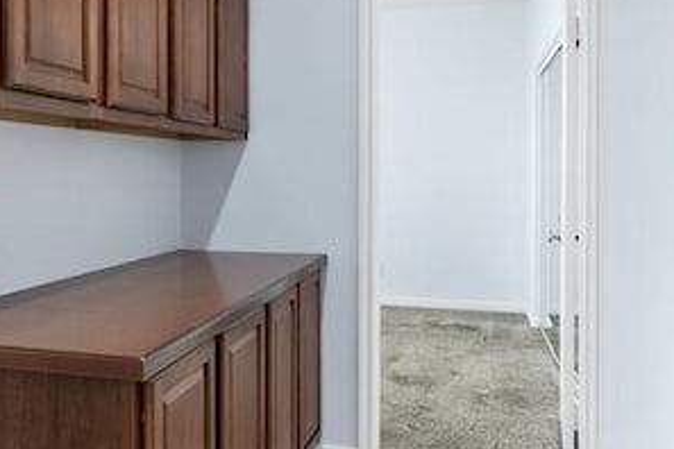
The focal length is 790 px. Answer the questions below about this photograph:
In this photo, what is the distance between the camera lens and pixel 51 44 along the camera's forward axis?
1.71 metres

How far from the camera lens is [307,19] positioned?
329 cm

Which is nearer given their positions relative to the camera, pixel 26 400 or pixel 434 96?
pixel 26 400

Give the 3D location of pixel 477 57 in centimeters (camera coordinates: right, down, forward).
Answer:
(119, -147, 722)

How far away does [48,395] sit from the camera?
56.4 inches

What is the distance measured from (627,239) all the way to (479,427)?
1272 millimetres

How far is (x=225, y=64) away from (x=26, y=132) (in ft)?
3.31

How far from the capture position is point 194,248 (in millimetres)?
3420

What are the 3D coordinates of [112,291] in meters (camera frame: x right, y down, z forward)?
(-0.64, 0.19, 2.18)

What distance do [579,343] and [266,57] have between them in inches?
66.5

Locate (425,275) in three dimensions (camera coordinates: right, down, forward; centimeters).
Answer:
(76, 46, 742)

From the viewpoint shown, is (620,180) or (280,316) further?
(620,180)

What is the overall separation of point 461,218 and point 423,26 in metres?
1.77

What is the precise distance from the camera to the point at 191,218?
3422mm

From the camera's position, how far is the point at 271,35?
10.9ft

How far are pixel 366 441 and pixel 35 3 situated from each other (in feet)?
7.48

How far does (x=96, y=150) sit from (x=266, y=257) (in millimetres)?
865

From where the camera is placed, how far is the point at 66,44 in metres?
1.78

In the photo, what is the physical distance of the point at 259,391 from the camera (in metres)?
2.30

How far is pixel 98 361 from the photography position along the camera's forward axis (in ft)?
4.56

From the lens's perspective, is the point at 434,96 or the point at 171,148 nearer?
the point at 171,148

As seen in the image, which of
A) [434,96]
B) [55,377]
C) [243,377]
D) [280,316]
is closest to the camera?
[55,377]

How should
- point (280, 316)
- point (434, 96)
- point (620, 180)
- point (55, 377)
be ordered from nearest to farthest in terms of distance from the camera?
point (55, 377)
point (280, 316)
point (620, 180)
point (434, 96)
